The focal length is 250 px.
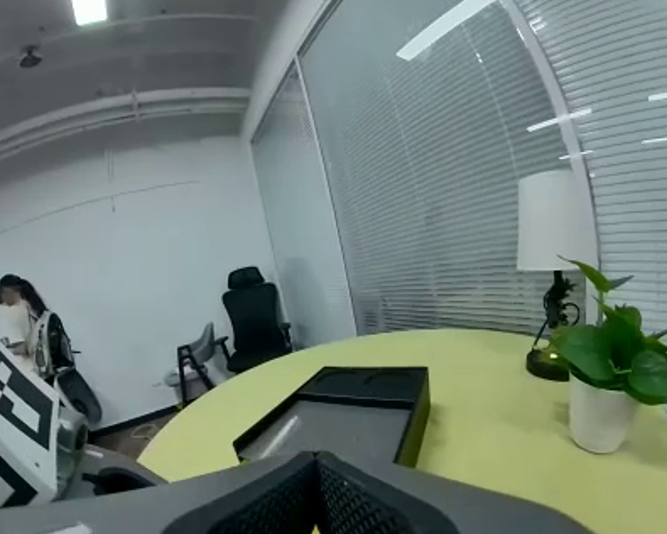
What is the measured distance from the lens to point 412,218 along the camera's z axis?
39.06 inches

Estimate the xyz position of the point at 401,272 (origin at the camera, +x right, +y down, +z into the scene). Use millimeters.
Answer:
(288, 21, 1083)

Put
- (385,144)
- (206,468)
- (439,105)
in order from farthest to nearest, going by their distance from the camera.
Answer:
(385,144), (439,105), (206,468)

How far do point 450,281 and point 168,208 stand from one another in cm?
238.9

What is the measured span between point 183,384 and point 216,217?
1543mm

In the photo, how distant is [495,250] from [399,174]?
0.480 metres

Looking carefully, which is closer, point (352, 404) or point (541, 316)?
point (352, 404)

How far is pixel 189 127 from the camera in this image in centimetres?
231.5

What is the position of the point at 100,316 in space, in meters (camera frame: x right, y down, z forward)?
(-2.066, 0.347, 1.732)

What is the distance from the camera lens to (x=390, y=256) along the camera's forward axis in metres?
1.123

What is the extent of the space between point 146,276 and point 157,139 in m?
1.363

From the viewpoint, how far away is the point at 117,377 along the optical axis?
1711mm

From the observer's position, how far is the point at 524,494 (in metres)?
0.170

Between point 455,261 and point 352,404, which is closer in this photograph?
point 352,404

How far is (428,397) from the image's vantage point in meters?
0.359

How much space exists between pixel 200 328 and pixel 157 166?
1616 millimetres

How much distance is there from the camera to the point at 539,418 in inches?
11.17

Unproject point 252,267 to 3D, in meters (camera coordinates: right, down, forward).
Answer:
(-0.756, -0.006, 2.331)

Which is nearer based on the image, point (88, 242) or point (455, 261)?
point (455, 261)

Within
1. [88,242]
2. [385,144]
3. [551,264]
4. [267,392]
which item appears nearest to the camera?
[551,264]

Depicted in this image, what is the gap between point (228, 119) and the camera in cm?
251.2

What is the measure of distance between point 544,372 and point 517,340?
0.789ft

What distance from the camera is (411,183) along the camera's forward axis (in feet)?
3.193
